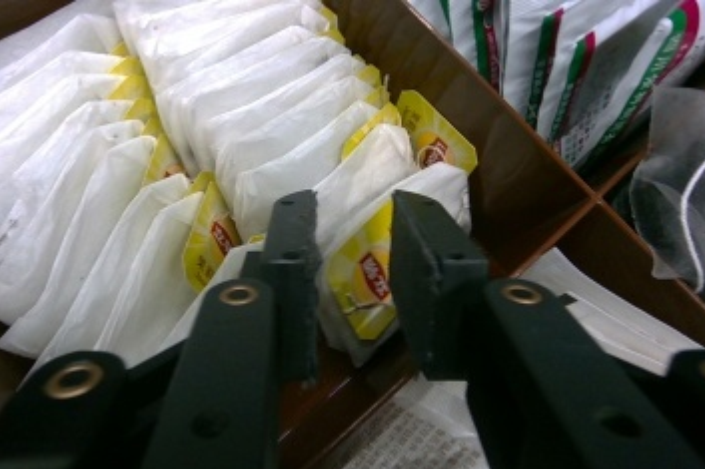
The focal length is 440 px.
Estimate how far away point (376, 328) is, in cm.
10.5
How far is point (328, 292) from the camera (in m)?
0.107
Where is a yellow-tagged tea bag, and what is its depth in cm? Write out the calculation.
Pixel: (440, 144)
Edge pixels: (398, 107), (457, 167)
Span in pixels = sqrt((457 - 398)^2 + (167 - 107)^2) = 84 px
Real span ≈ 2.7 cm
Distance = focal length * real span / span in pixels = 440 * 2.7 / 84 = 14.1 cm
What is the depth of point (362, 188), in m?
0.116
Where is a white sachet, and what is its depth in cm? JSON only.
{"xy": [10, 294], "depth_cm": 8.9}
